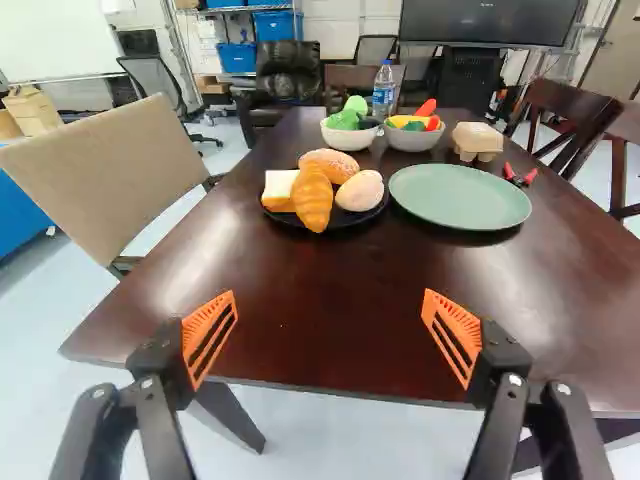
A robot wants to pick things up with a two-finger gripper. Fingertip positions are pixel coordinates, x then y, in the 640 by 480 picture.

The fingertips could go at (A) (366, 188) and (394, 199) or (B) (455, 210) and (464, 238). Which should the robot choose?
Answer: B

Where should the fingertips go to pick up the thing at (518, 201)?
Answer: [[452, 209], [467, 238]]

